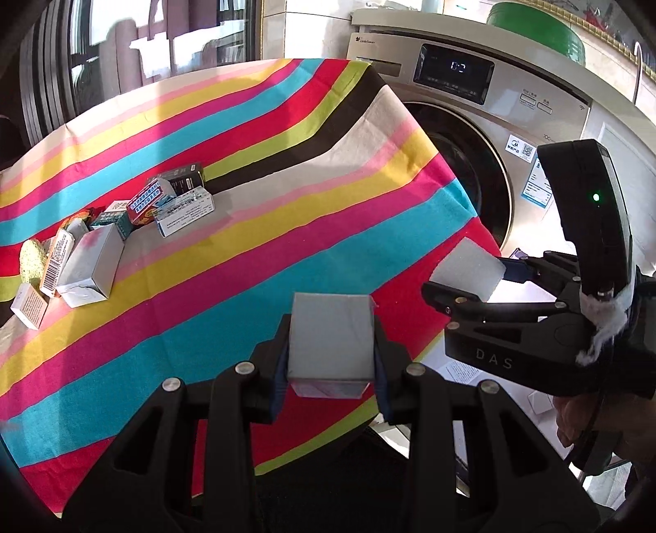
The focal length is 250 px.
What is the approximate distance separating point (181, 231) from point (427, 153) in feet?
1.07

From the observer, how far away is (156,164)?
1.064 ft

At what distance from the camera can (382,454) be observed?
19.0 cm

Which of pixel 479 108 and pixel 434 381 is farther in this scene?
pixel 479 108

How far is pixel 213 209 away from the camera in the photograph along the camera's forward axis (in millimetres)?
275

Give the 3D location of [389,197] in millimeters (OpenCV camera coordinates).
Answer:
(74, -76, 313)

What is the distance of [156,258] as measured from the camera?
0.718 ft

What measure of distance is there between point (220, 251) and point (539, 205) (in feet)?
1.80

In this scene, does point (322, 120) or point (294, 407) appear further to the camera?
point (322, 120)

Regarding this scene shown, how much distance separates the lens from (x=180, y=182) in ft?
0.87

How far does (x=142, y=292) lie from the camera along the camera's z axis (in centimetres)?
18.9

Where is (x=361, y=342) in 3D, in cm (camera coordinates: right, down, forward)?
(1.2, 3.4, 9.5)

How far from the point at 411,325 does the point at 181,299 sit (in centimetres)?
19.5

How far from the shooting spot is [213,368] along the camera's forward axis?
0.15 metres

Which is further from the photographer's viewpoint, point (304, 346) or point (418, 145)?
point (418, 145)

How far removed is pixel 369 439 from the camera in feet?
0.68

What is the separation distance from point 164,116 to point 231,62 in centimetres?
28.4

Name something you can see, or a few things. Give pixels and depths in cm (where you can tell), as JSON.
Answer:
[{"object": "small grey box", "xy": [331, 340], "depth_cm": 9.6}, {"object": "foam block", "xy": [470, 270], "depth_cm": 16.5}, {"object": "front-loading washing machine", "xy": [492, 135], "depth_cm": 36.9}, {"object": "striped tablecloth", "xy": [245, 204], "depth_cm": 28.4}, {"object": "green basin", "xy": [533, 29]}]
